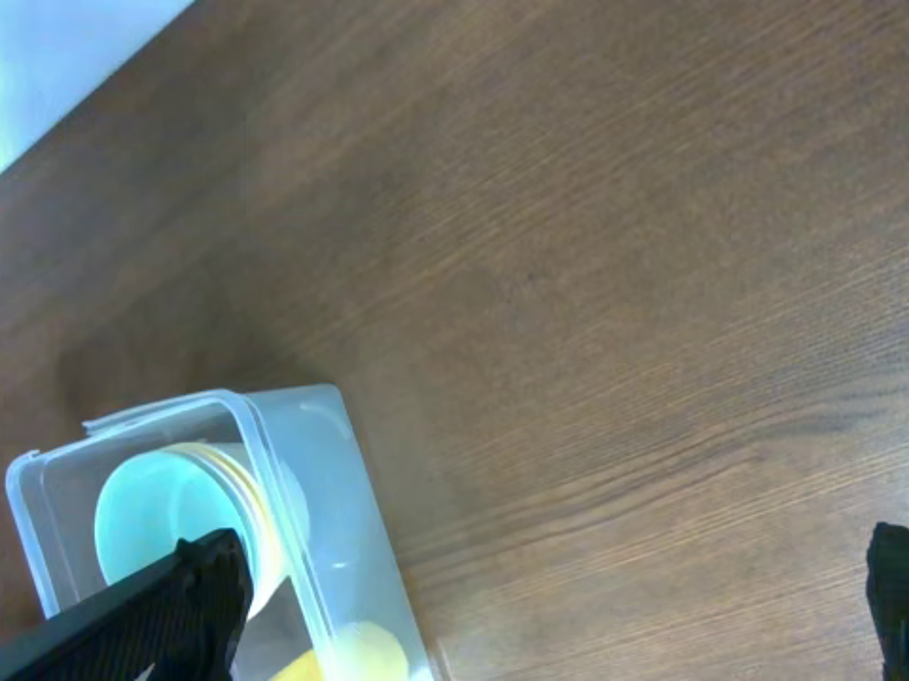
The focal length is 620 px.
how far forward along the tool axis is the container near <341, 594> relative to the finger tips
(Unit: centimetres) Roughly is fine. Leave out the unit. 17
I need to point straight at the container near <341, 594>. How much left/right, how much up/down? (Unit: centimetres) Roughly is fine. left 11, down 20
